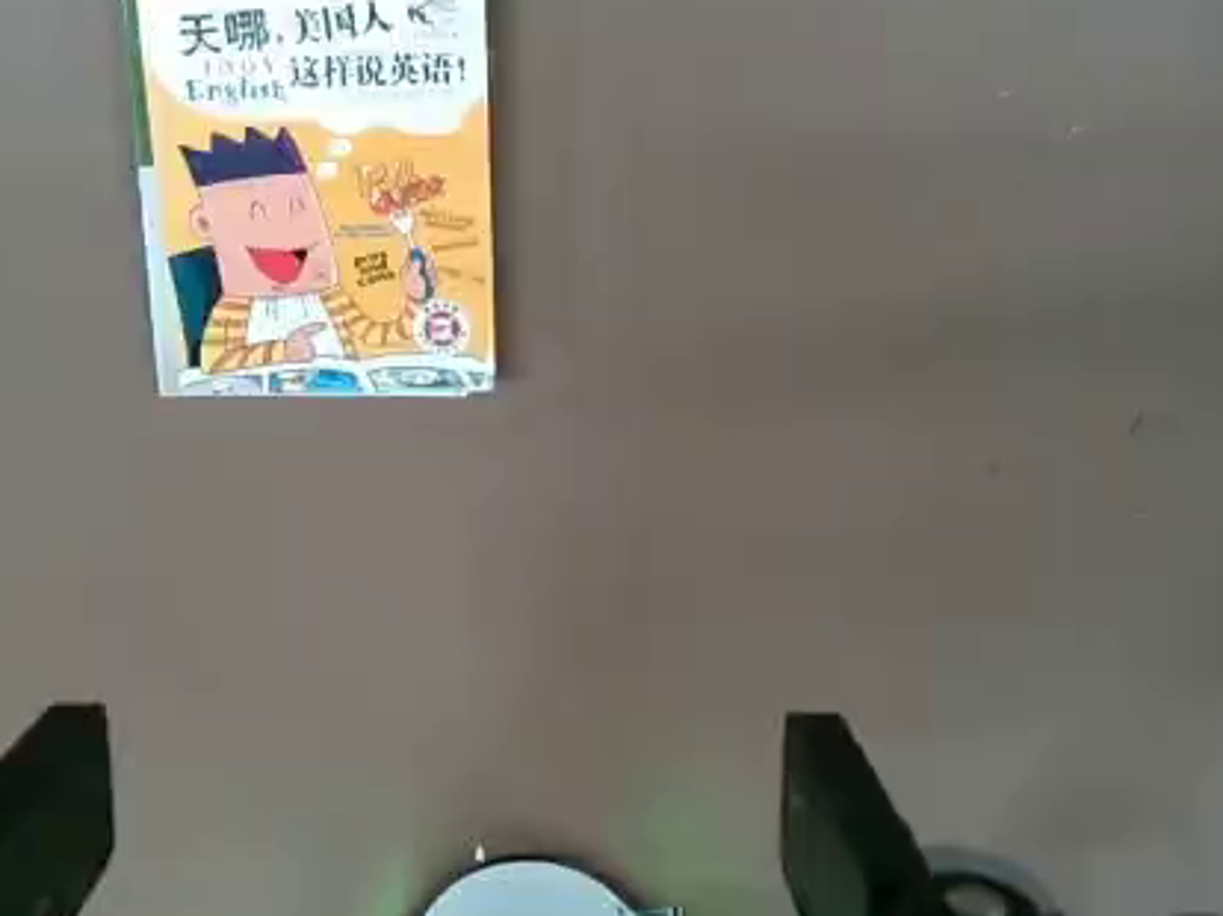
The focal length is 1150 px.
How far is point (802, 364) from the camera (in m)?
0.639
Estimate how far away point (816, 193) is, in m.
0.614
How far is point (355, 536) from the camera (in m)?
0.666
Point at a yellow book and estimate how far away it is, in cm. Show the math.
Position in the image: (308, 72)
Endpoints: (137, 172), (488, 162)
Span in pixels = √((488 − 137)² + (172 − 162)²) = 351 px
True span ≈ 18.0 cm
Depth = focal length × true span ÷ span in pixels = 1150 × 18.0 ÷ 351 = 59.0 cm
